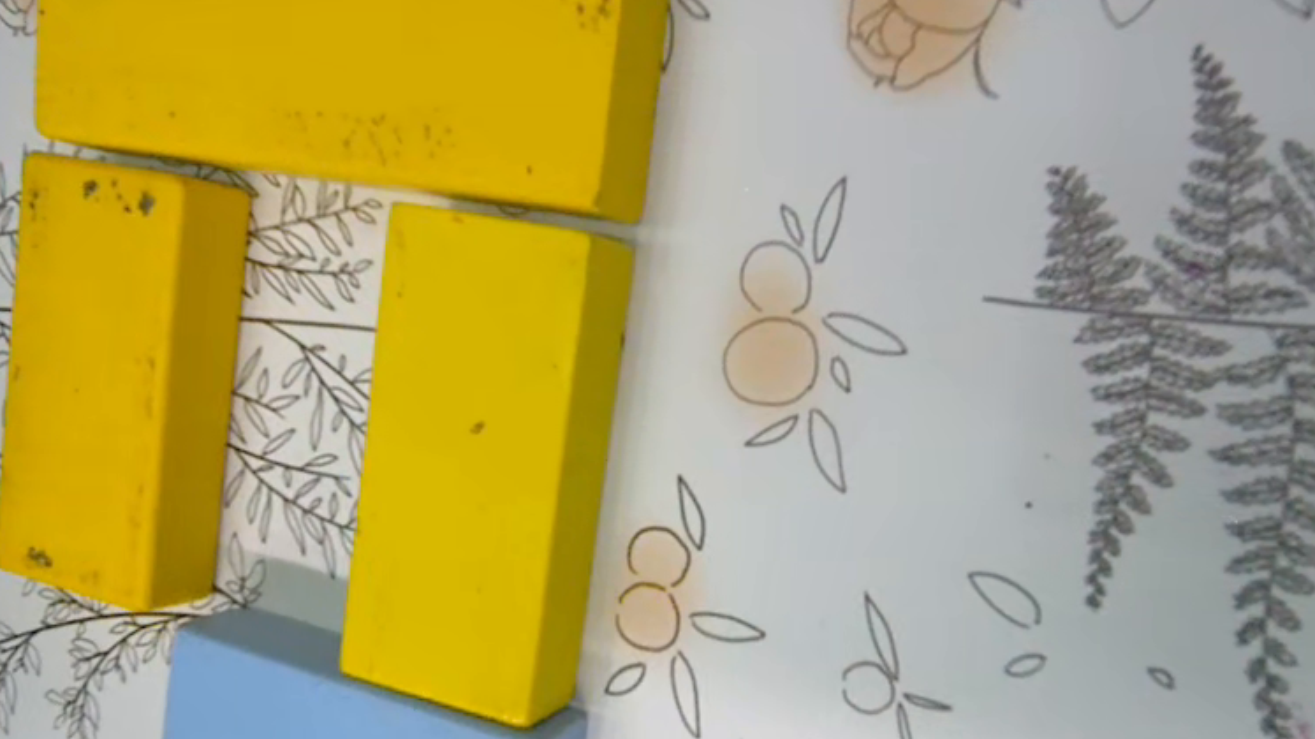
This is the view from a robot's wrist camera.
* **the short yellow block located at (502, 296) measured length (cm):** 6.0
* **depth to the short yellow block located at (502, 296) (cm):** 15.1
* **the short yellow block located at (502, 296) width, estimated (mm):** 32
